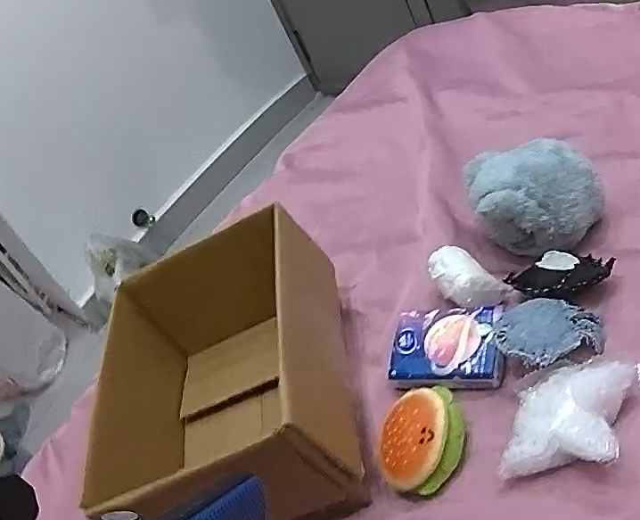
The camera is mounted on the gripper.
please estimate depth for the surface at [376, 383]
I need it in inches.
Maybe 16.7 in.
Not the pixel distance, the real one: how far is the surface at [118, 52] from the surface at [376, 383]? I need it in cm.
roughly 127.8 cm
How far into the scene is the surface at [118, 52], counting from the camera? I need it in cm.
Maybe 145.0 cm.
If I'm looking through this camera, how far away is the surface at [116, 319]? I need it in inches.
Roughly 18.8 in.
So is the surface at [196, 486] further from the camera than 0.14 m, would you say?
yes
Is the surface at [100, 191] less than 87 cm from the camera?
no
